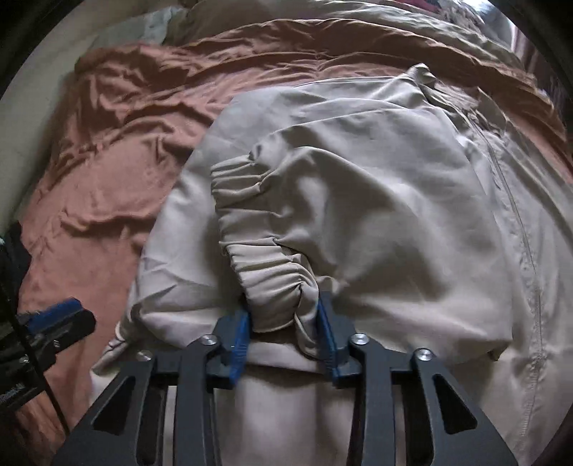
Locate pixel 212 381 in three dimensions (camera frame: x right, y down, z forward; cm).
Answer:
(-2.5, 4.9, 6.7)

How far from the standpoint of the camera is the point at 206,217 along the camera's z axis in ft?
0.424

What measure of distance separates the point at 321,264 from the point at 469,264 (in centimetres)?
9.4

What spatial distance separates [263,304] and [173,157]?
16.8 cm

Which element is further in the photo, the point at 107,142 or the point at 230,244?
the point at 107,142

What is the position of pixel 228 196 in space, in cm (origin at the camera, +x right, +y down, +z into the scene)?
(-3.1, -2.6, 12.1)

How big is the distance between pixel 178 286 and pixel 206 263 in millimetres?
20

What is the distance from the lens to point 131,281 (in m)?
0.122

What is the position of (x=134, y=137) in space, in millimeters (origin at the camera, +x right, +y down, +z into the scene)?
(-205, -146, 238)

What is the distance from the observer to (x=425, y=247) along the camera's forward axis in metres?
0.105

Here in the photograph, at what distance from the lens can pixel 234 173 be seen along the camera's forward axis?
127 millimetres

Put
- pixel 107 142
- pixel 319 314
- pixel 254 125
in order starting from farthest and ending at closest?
pixel 107 142 > pixel 254 125 > pixel 319 314

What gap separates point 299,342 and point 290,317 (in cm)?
1.3

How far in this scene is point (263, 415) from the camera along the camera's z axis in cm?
7.7

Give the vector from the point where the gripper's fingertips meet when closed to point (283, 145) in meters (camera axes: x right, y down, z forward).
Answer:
(-0.002, -0.100, 0.007)

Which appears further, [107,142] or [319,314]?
[107,142]

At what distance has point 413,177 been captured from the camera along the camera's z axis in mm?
129

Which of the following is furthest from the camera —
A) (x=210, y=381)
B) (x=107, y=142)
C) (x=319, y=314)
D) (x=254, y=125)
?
(x=107, y=142)

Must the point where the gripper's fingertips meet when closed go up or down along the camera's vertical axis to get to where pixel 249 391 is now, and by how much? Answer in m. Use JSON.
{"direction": "down", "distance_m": 0.028}

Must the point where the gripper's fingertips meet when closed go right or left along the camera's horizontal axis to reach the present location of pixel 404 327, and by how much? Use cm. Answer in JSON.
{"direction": "right", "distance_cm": 5.7}

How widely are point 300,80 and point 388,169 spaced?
0.223m

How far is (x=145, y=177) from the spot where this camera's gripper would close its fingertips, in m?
0.176

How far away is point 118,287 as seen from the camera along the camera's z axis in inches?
4.79

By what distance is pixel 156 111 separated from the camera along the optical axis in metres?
0.260

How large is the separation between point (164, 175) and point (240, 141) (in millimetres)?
79

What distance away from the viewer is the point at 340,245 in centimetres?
11.5

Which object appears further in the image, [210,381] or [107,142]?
[107,142]
